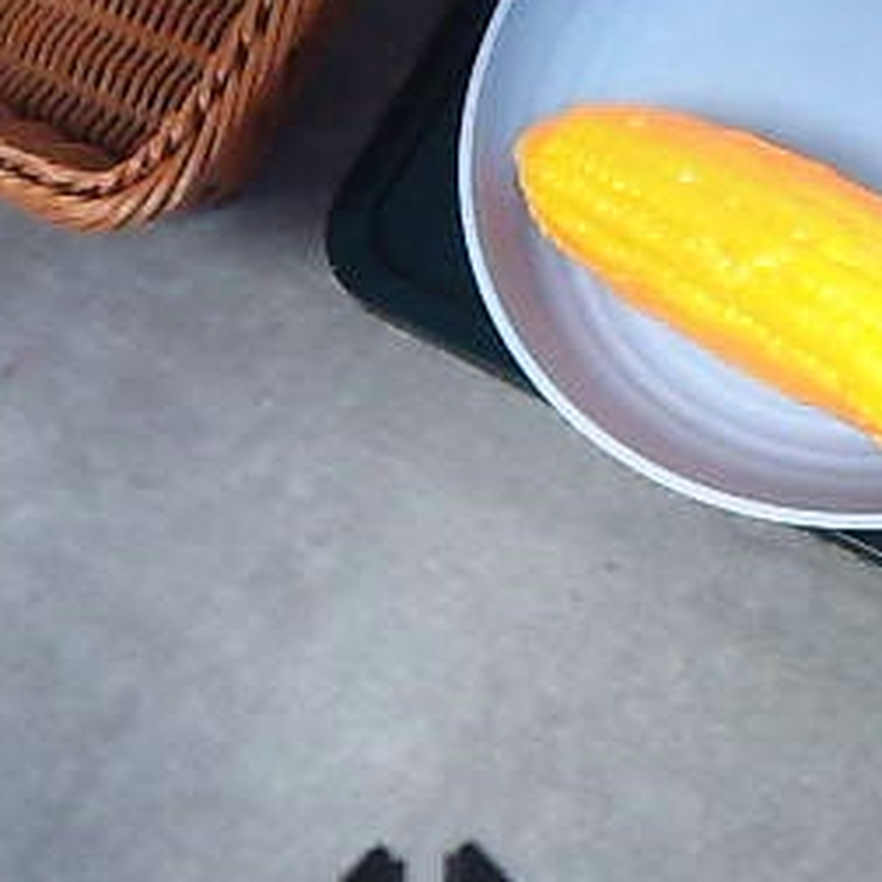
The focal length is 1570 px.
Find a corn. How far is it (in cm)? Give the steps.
Location: (789, 271)
Edge pixels: (737, 365), (841, 175)
Size in pixels = √((841 − 737)² + (365 − 175)²) = 217 px
True size ≈ 4.4 cm
Depth = focal length × true size ÷ size in pixels = 1570 × 4.4 ÷ 217 = 31.8 cm
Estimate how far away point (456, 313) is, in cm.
39.7
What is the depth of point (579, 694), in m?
0.360
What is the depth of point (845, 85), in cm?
37.7
